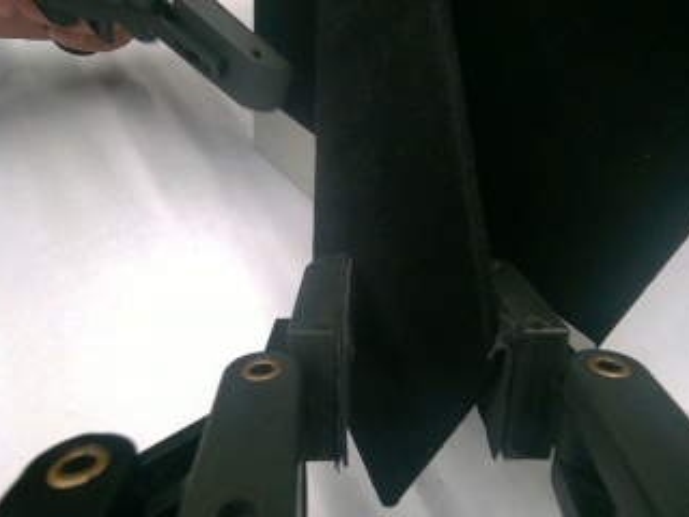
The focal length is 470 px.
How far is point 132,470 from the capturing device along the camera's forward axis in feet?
0.18

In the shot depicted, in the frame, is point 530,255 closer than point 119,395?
Yes

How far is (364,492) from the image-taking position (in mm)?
128

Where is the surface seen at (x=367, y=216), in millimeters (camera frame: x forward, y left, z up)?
(93, -5, 8)

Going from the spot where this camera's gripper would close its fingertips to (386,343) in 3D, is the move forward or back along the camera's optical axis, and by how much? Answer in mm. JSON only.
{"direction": "back", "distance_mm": 23}

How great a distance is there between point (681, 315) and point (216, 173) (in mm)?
185

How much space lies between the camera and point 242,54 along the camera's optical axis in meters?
0.15

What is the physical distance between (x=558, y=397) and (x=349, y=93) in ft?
0.22

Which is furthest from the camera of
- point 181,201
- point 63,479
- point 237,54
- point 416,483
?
point 181,201

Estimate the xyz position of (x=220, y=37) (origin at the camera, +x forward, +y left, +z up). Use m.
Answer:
(0.148, 0.039, 0.069)

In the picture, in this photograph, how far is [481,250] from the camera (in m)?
0.08

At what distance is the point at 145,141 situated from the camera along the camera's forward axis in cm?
22.3

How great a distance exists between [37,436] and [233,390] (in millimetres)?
120

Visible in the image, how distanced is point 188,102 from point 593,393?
23.1 centimetres

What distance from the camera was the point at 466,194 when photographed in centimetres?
7.6

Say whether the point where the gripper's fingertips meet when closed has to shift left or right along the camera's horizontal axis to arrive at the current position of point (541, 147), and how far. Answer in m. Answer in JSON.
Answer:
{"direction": "right", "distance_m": 0.026}

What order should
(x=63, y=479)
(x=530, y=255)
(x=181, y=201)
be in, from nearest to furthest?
(x=63, y=479) → (x=530, y=255) → (x=181, y=201)

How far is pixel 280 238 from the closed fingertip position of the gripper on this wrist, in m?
0.08

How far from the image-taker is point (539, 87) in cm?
10.6

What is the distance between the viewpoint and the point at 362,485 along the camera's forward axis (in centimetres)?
12.9

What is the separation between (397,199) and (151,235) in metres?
0.13

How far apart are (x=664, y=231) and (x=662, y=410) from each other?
4.5 centimetres

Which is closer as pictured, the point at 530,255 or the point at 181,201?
the point at 530,255

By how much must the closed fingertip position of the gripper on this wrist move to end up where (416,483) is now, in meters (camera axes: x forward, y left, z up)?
(0.016, -0.006, -0.056)

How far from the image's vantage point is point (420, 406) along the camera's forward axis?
0.08 meters

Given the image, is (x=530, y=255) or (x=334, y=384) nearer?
(x=334, y=384)

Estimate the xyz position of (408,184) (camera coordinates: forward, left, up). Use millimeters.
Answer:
(84, -11, 13)
